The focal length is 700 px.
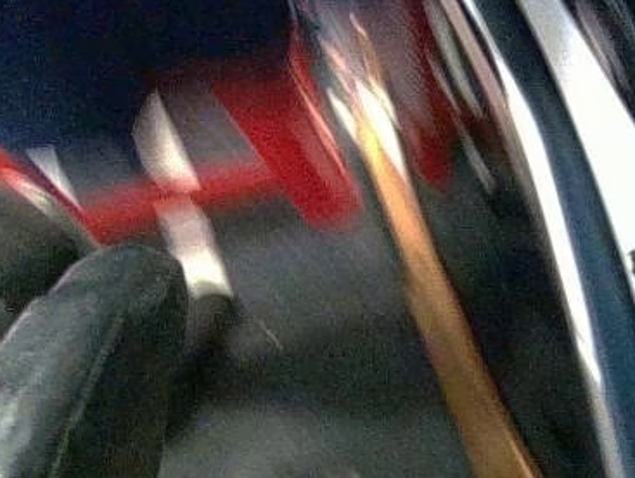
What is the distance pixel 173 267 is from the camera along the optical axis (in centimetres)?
9.0

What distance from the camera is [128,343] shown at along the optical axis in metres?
0.073

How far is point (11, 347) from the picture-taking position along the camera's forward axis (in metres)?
0.071

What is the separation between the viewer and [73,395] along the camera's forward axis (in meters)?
0.063

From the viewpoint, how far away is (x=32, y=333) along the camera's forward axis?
71mm

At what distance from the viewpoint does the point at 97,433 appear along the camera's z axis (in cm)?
6.5
